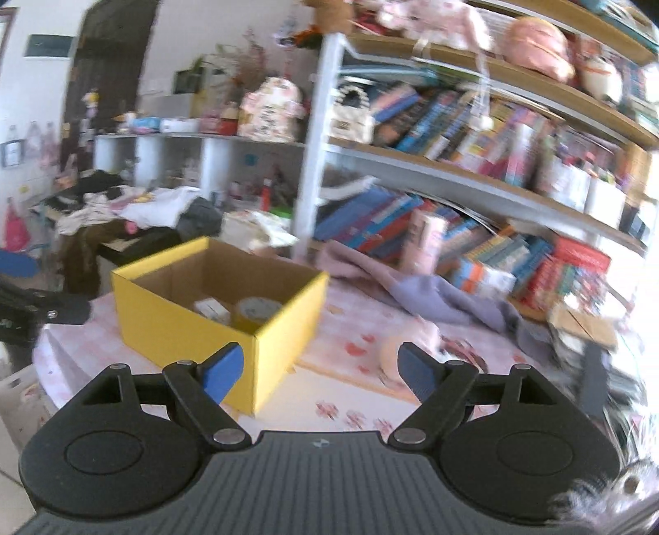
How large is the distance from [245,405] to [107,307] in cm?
33.6

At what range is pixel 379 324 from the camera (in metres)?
0.581

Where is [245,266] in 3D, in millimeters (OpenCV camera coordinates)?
(-124, -12, 515)

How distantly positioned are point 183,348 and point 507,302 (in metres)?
0.676

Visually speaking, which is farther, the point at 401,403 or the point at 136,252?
the point at 136,252

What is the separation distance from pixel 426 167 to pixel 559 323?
49.6 centimetres

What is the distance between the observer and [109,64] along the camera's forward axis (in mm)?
1295

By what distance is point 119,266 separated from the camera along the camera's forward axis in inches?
26.31

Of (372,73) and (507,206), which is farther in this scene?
(507,206)

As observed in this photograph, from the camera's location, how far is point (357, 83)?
2.151 ft

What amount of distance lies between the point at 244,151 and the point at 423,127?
695mm

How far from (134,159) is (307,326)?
1.108m

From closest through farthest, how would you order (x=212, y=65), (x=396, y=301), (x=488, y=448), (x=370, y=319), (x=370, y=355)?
(x=488, y=448), (x=370, y=355), (x=370, y=319), (x=396, y=301), (x=212, y=65)

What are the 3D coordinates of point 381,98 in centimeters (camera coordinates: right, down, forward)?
(15.8, -43.9, 66.7)

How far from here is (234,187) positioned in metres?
0.996

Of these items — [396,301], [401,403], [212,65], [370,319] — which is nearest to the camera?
[401,403]

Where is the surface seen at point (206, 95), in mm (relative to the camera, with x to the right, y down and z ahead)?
(-476, -759, 1087)

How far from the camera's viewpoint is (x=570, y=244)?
0.624 m

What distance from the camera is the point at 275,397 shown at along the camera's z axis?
1.205 feet

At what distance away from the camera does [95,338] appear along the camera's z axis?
37.7 cm

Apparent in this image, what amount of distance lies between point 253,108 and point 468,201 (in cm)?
66.0

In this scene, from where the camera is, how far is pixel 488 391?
0.077 meters

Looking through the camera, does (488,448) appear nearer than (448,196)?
Yes
